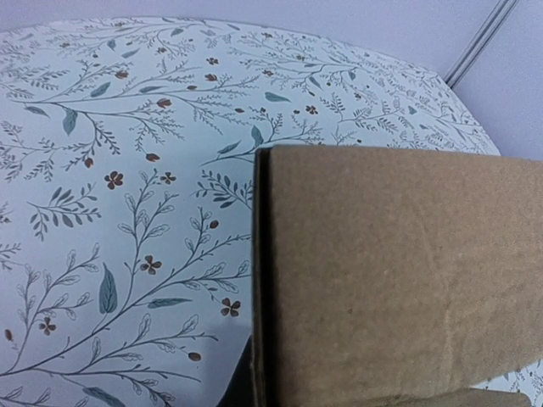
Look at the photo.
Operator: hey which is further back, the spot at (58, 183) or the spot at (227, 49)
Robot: the spot at (227, 49)
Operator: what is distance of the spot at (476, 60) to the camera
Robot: 0.571 m
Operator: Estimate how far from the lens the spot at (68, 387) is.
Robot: 0.123 m
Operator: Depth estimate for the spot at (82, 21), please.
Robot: 0.328 m
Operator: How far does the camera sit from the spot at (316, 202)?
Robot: 0.057 m
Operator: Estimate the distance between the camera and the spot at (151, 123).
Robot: 0.255 m
